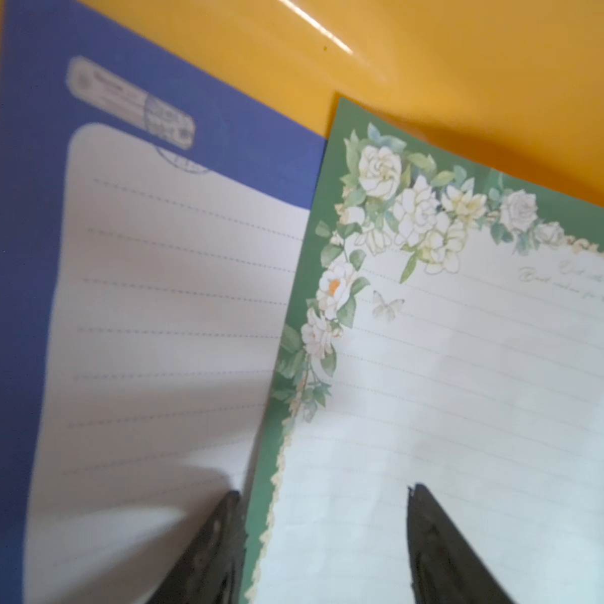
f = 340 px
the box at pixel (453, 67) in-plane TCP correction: right: 3.7 centimetres / up: 10.2 centimetres
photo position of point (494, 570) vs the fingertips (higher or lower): lower
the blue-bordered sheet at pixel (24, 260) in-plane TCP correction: left: 5.0 centimetres / up: 6.9 centimetres
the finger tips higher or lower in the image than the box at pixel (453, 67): lower
